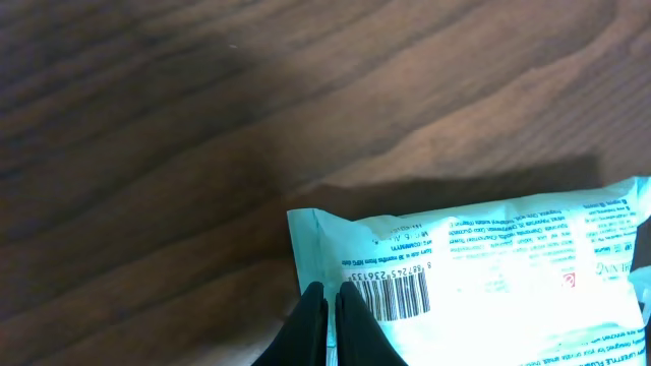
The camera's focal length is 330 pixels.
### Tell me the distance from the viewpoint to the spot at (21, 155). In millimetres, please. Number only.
87

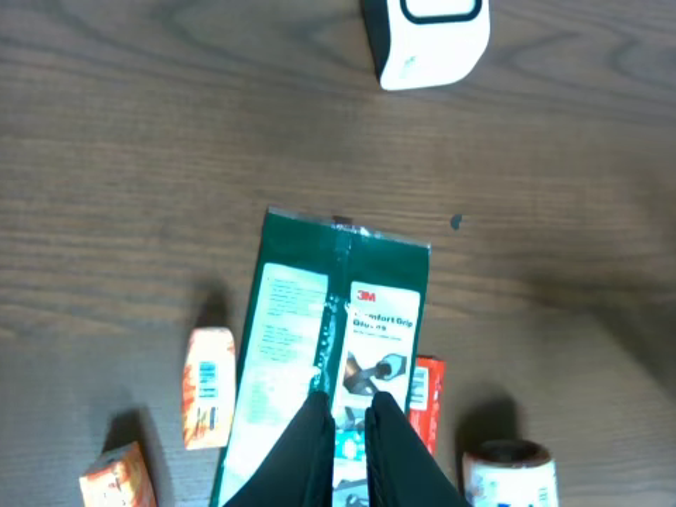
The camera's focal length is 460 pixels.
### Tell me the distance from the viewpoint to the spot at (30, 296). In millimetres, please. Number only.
319

